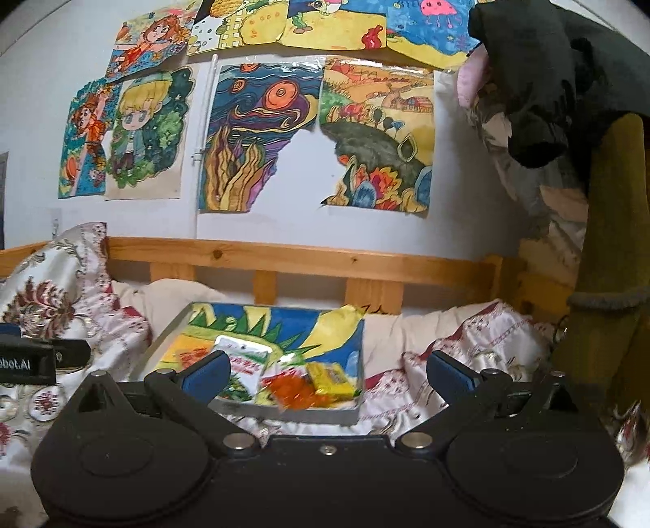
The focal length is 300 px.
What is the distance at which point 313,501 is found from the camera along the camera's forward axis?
40 mm

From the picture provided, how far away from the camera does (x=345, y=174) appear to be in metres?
0.630

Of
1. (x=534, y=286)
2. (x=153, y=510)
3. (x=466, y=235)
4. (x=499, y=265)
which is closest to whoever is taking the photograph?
(x=153, y=510)

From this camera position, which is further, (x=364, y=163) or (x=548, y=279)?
(x=364, y=163)

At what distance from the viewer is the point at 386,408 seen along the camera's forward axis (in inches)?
15.43

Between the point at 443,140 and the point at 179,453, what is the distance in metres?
0.715

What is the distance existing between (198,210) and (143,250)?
16.1cm

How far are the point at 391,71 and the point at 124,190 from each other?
0.724 meters

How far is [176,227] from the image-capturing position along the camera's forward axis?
65.9 cm

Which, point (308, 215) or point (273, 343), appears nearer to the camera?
point (273, 343)

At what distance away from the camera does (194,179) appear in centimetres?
63.4

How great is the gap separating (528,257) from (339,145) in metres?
0.478

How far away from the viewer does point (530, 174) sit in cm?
39.0

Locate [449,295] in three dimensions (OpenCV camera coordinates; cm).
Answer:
(26.1, 3.2, 62.2)

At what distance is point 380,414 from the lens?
1.254ft

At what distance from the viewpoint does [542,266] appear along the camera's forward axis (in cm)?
49.6

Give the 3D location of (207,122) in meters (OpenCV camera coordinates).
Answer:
(-0.284, -0.371, 0.605)

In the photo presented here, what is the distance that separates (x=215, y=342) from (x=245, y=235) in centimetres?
27.0

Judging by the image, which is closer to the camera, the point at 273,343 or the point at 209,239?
the point at 273,343

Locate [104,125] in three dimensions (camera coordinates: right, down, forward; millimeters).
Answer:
(-635, -439, 600)

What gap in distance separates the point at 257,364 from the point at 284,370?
0.058 m

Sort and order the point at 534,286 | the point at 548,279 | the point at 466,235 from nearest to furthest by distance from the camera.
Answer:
1. the point at 548,279
2. the point at 534,286
3. the point at 466,235

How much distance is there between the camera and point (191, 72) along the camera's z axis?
0.575 meters
